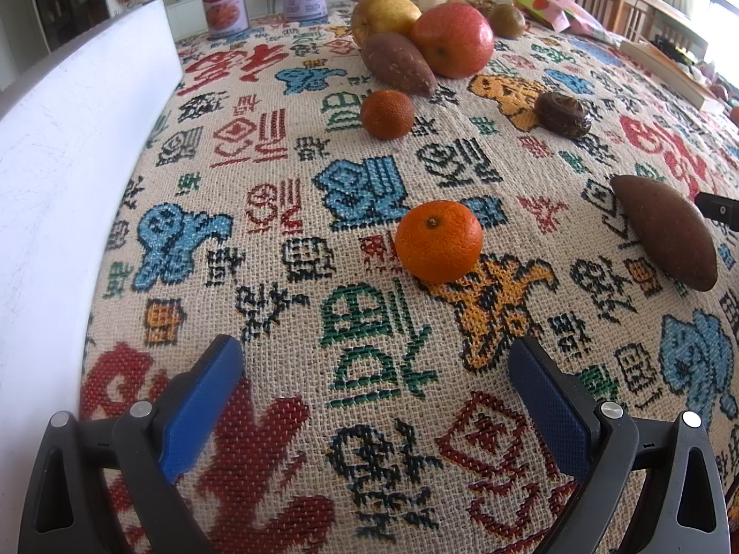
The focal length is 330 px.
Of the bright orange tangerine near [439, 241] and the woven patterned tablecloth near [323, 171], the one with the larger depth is the woven patterned tablecloth.
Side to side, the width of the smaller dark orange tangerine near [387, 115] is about 3.0 cm.
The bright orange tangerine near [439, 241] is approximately 3.3 cm in width.
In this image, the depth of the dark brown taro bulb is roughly 18.5 cm.
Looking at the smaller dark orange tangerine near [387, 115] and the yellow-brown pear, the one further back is the yellow-brown pear.
